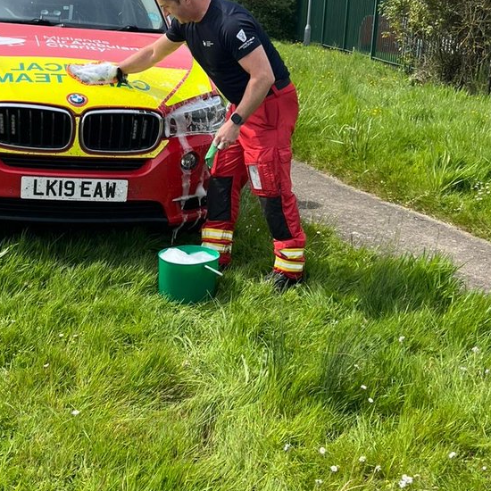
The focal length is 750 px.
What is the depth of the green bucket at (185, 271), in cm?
379.9
